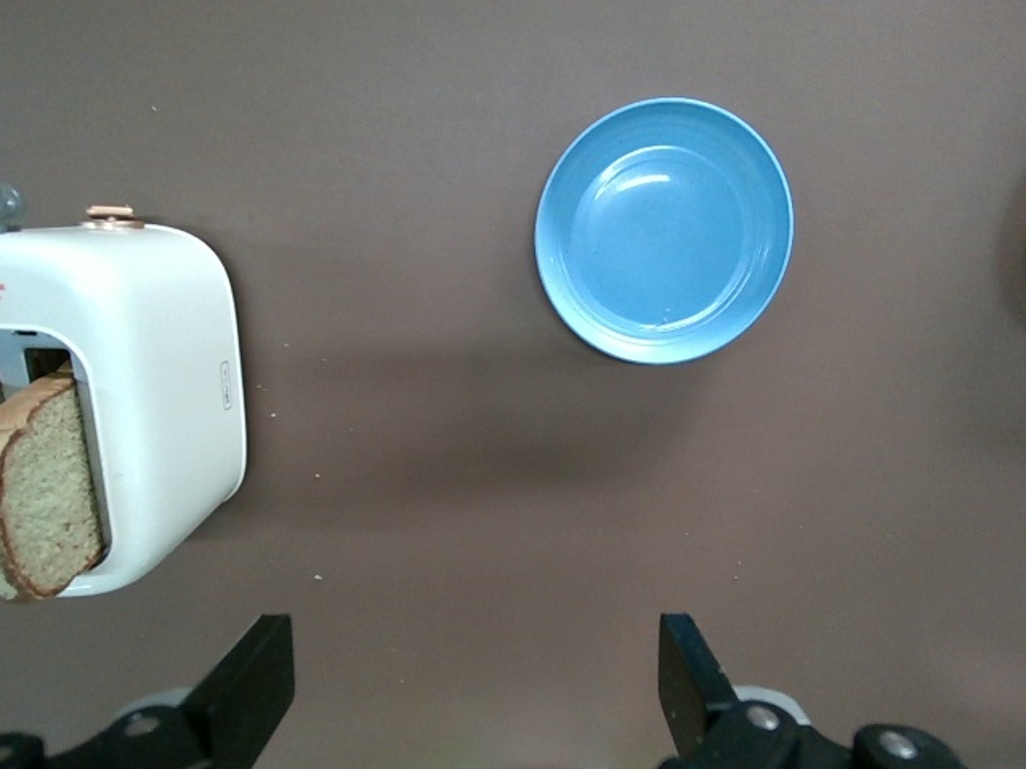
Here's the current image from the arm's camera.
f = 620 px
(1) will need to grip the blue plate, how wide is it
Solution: 19.8 centimetres
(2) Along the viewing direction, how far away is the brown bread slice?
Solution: 32.8 centimetres
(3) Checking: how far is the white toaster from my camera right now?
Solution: 37.6 centimetres
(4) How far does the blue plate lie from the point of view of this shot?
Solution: 49.0 centimetres
